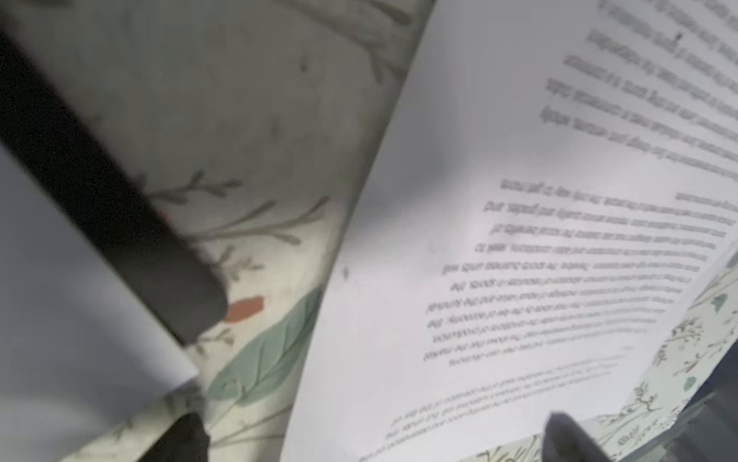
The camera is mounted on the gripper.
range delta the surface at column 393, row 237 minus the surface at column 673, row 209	-5.3 cm.
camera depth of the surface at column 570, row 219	12.3 cm.
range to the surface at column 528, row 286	13.4 cm.
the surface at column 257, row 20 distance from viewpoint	5.8 cm.
